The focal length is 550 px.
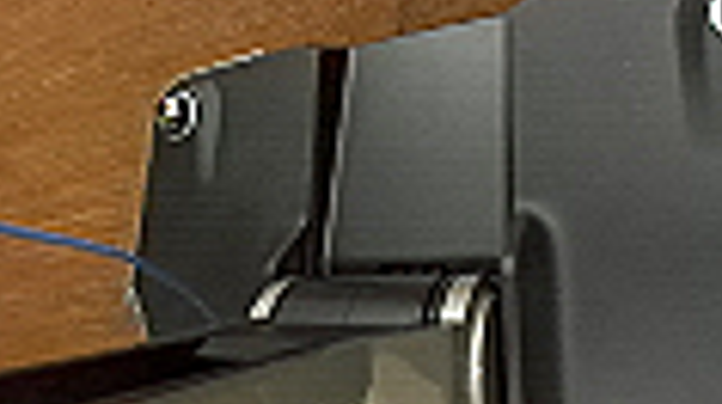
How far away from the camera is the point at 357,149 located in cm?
53.2

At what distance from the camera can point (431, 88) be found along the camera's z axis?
19.85 inches

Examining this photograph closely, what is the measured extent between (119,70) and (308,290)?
865mm

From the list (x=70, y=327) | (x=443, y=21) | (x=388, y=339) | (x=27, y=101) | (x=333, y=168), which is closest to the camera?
(x=388, y=339)

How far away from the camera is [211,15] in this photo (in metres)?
0.98

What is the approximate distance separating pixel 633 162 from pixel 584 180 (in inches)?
1.41

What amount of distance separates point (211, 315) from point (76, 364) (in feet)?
1.05

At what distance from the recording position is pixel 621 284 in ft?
1.22

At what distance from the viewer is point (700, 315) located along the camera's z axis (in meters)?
0.35

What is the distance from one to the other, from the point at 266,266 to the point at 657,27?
38.3 centimetres

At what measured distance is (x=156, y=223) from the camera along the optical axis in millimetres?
611

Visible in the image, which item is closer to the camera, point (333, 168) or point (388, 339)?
point (388, 339)

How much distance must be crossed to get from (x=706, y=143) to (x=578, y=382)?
18.7 centimetres

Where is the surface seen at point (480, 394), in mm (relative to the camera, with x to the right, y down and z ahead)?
(74, 120, 337)

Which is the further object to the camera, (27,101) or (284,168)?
(27,101)

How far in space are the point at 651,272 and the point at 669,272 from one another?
0.01m

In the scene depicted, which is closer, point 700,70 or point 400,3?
point 700,70

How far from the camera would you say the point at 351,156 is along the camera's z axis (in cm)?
53.4

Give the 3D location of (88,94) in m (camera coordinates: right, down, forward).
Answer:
(-0.527, -0.209, 1.128)

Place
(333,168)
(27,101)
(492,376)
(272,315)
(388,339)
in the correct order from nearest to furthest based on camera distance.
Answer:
(388,339), (492,376), (272,315), (333,168), (27,101)

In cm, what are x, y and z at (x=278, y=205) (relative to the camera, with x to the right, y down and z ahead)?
(-7.7, 0.3, 53.2)

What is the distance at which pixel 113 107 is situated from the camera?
3.574ft

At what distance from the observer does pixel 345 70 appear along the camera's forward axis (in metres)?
0.56
